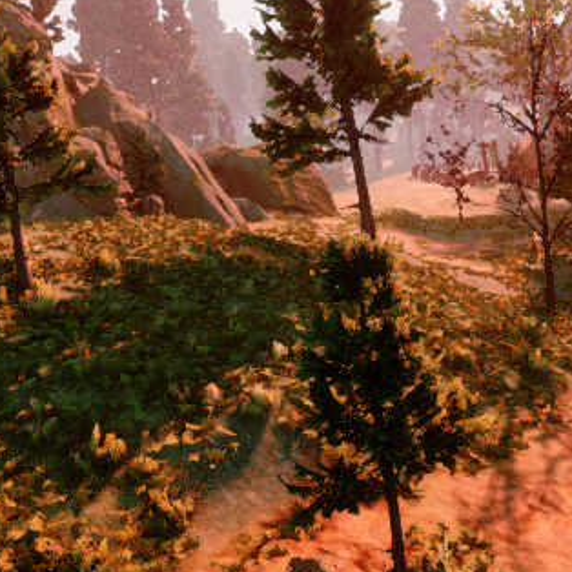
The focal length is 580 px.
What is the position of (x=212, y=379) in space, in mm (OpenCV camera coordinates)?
(-1209, 1429, 9693)

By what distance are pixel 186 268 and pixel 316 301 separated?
3.30m

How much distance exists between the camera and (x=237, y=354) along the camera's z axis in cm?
1061

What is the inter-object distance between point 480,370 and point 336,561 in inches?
225

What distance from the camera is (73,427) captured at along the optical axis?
27.8 ft

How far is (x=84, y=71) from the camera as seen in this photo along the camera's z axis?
3881cm

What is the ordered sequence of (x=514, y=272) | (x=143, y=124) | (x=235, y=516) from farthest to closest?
(x=143, y=124)
(x=514, y=272)
(x=235, y=516)

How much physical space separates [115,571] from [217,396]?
286 centimetres

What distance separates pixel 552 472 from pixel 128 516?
5853 millimetres

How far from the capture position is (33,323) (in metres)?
10.7

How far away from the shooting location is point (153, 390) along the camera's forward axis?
30.4 ft

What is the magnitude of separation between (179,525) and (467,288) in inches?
453

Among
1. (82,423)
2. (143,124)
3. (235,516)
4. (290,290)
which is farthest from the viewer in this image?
(143,124)

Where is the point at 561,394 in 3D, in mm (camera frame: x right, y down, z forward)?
(5184, 1928, 11630)

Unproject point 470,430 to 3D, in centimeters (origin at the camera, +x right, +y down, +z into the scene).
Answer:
(178, 135, 601)

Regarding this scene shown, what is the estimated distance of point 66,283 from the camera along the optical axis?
13080 millimetres

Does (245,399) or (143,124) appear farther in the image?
(143,124)

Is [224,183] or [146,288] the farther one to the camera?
[224,183]

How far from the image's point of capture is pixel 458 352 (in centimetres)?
1198

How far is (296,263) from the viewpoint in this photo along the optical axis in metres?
16.8

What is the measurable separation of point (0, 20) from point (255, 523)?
24.7 metres

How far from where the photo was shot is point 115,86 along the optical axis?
246ft

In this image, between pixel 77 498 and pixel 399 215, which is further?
pixel 399 215
